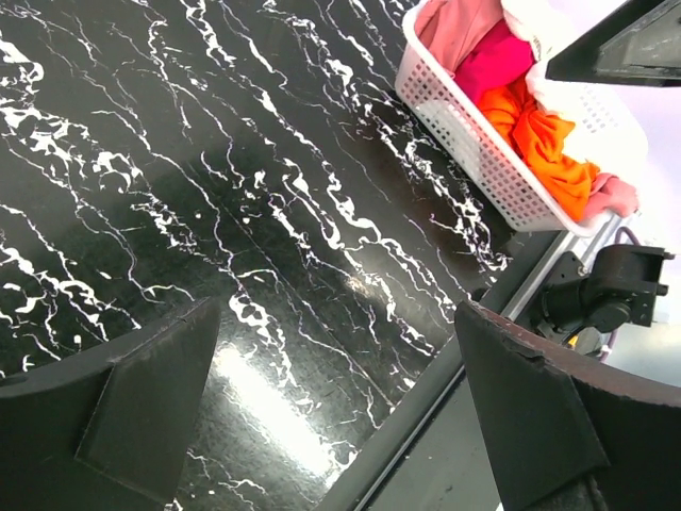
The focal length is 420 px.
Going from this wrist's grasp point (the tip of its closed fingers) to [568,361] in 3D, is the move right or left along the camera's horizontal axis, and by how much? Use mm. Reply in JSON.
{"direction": "right", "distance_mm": 52}

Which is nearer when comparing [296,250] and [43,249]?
[43,249]

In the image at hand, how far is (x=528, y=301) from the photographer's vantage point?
55.6 cm

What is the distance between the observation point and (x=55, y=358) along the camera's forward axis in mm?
342

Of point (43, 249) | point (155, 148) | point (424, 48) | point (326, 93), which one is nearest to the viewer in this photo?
point (43, 249)

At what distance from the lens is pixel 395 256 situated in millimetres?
501

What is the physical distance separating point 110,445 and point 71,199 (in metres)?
0.374

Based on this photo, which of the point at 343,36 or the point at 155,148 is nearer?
the point at 155,148

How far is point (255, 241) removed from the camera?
43.9 cm

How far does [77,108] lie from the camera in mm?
407

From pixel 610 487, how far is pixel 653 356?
2.349ft

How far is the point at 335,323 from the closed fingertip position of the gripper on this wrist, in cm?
30.2

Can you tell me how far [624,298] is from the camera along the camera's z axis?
17.57 inches

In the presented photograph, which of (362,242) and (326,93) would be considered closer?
(362,242)

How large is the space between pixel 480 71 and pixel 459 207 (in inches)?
6.70

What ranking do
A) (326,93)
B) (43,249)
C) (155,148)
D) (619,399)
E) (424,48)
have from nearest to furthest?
(619,399)
(43,249)
(155,148)
(424,48)
(326,93)

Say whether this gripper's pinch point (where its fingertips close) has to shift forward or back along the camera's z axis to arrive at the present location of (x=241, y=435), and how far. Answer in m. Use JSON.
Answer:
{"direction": "forward", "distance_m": 0.230}

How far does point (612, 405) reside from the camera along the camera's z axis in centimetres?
6.6

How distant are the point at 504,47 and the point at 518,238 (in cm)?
25.4

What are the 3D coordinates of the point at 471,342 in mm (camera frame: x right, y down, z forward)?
(43, 27, 137)

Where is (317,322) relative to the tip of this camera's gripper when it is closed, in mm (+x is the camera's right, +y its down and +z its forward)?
(-24, 47, 291)

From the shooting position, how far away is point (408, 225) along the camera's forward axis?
52.2 centimetres

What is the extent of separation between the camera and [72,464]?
0.233 feet

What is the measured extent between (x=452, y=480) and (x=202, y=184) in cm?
41.3

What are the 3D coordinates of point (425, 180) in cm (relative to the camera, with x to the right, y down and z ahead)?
(11.1, -10.5, 55.4)

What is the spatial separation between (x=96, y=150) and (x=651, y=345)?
0.791 meters

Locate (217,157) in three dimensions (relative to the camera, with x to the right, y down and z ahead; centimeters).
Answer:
(-13.5, -11.1, 44.9)
